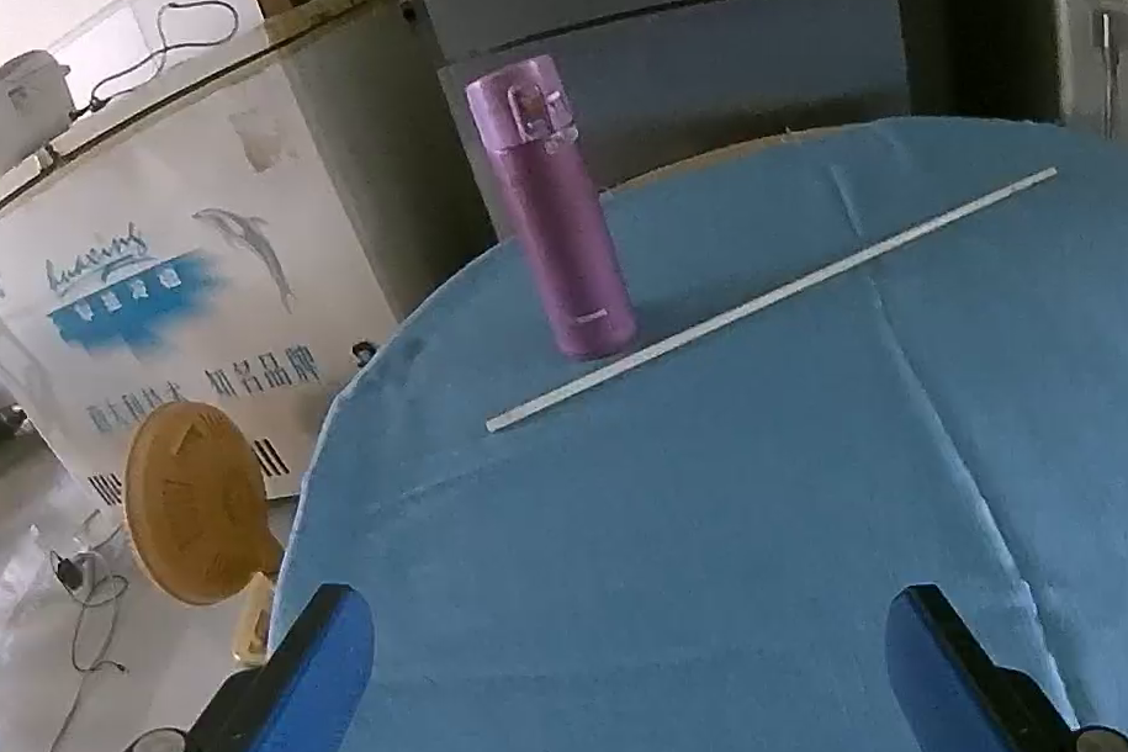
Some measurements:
For someone standing behind the camera and looking the same way, is the blue cloth located at x=1057, y=593 to their right or left? Answer: right
To make the purple flask bump the rice cooker by a sideways shove, should the shove go rightward or leftward, as the camera sees it? Answer: leftward
If arms enter from the left and right edges of the photo and the nearer arm always does the grasp, should the left arm take the rice cooker? Answer: yes
To get rid of the yellow round fan with a single half-width crop, which side should I cut away, right or left? Answer: left
